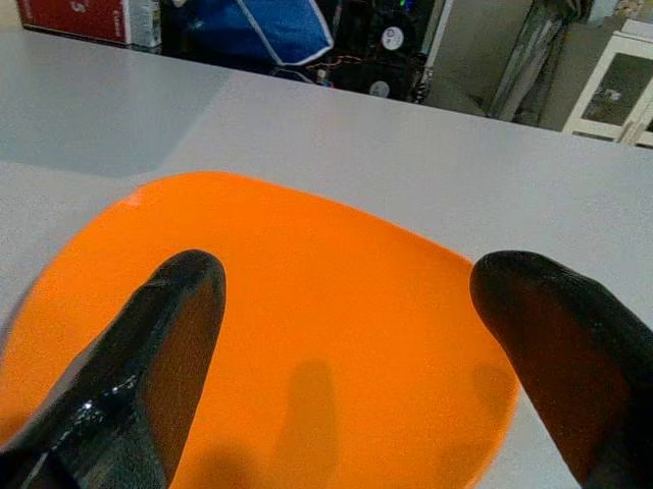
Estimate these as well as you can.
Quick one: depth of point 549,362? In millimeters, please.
78 millimetres
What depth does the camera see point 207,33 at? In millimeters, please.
669 millimetres
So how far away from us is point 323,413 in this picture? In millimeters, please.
157 millimetres
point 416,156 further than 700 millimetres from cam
No
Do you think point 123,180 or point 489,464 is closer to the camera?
Point 489,464
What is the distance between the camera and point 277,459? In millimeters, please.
138 millimetres
